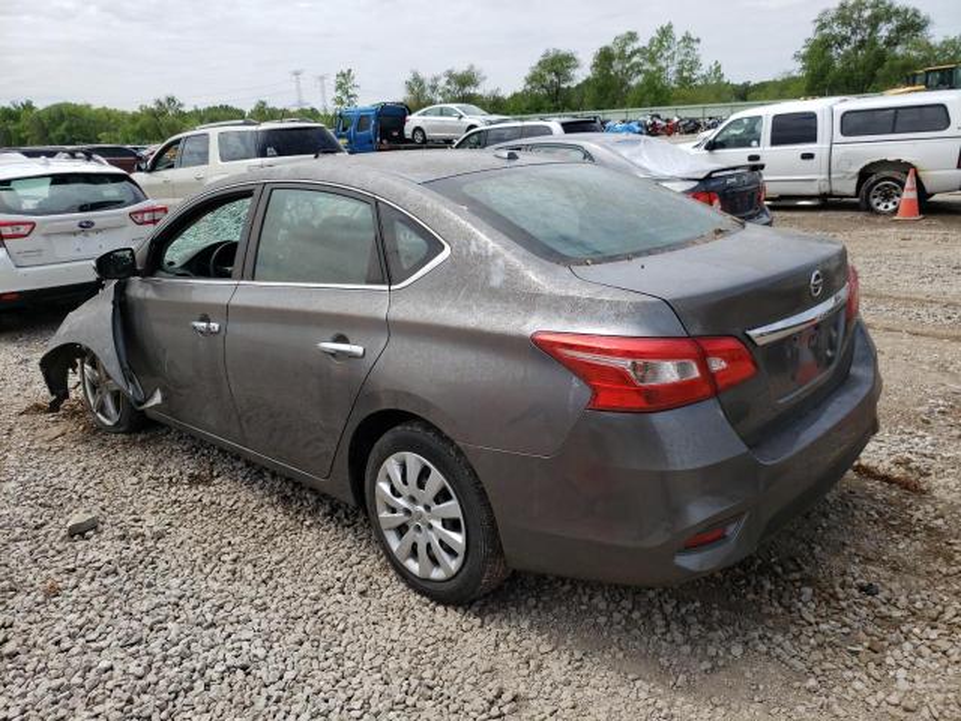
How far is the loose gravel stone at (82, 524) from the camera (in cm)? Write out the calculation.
Endpoints: (65, 528), (99, 520)
True size: about 16.5 cm
Apparent size = sqrt((99 - 65)^2 + (528 - 520)^2) = 35 px
Focal length: about 750 px
Depth = focal length * true size / apparent size = 750 * 16.5 / 35 = 353.6 cm
